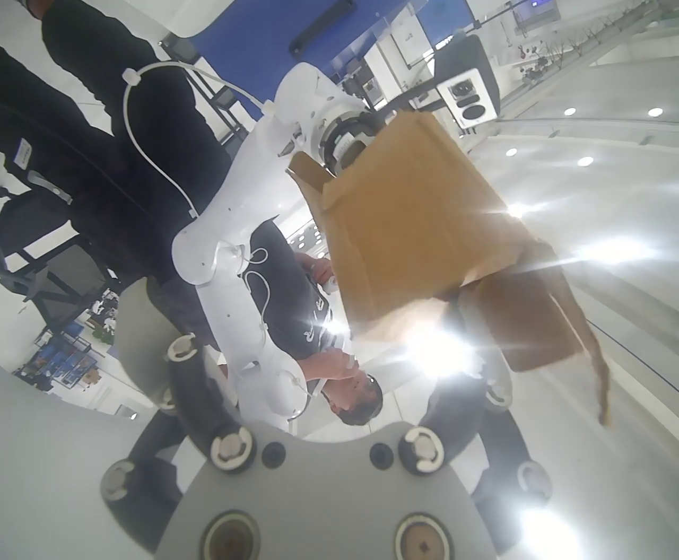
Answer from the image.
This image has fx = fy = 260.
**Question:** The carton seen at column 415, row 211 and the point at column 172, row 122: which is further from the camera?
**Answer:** The point at column 172, row 122

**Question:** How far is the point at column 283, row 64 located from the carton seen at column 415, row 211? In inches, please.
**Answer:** 20.6 in

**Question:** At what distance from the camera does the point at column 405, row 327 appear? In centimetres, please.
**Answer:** 11.3 cm

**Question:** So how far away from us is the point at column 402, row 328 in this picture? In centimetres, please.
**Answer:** 11.3 cm

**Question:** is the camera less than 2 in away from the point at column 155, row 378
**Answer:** No

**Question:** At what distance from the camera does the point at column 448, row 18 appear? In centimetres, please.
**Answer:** 354.1 cm

